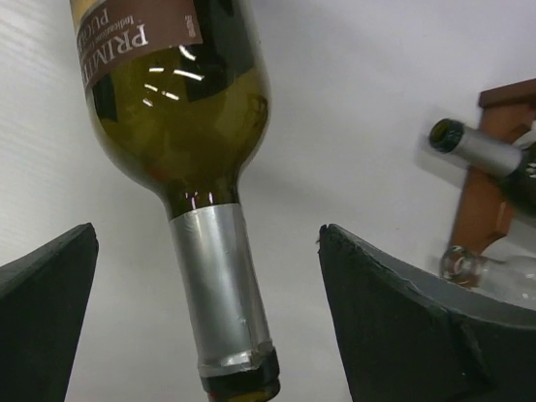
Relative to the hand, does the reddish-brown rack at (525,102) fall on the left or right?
Confirmed: right.

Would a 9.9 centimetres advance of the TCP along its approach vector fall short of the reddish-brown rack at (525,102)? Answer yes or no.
yes

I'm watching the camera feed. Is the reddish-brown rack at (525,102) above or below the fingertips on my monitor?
The reddish-brown rack at (525,102) appears above the fingertips in the image.

